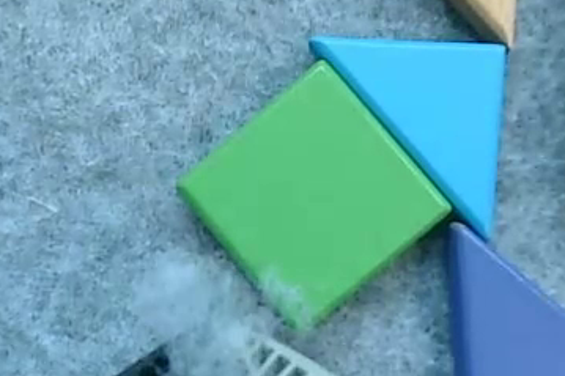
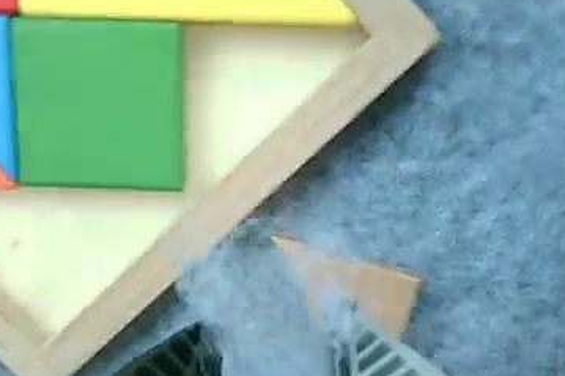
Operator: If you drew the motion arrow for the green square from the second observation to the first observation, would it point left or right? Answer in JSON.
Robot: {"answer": "right"}
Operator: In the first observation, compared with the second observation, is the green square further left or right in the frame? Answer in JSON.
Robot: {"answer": "right"}
